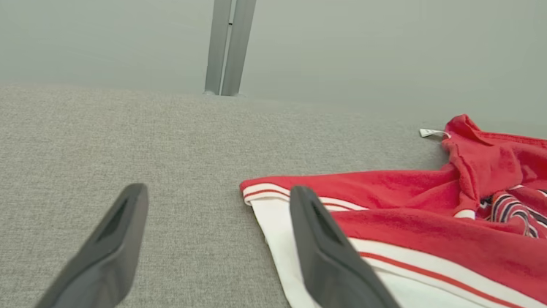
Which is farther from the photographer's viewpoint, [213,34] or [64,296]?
[213,34]

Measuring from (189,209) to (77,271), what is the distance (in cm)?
17.7

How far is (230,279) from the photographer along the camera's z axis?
8.05 inches

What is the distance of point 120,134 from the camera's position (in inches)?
11.97

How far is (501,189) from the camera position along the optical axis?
311mm

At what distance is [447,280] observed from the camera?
20.9 centimetres

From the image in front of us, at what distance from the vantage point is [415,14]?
0.787 metres

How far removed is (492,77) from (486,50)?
77 mm

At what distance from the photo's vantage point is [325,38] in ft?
2.508

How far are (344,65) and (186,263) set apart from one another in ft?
2.242

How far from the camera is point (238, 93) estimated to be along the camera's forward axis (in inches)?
30.77

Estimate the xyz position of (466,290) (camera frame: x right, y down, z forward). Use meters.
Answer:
(0.104, 0.074, 0.209)

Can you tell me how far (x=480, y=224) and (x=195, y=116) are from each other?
0.256m

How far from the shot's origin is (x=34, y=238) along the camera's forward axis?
190 millimetres

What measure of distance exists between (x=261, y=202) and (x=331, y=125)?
198 mm

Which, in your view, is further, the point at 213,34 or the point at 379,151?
the point at 213,34

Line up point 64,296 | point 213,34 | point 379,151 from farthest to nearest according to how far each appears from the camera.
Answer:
point 213,34, point 379,151, point 64,296

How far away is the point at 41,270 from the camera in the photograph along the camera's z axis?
175mm

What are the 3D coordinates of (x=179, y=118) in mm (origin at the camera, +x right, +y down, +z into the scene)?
(-95, -36, 354)

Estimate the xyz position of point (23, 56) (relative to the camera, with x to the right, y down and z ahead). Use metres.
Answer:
(-0.473, -0.190, 0.616)

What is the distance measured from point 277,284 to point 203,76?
60.1cm

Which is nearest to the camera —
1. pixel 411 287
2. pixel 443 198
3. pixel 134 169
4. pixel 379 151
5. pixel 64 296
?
pixel 64 296

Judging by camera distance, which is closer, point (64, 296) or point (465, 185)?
point (64, 296)
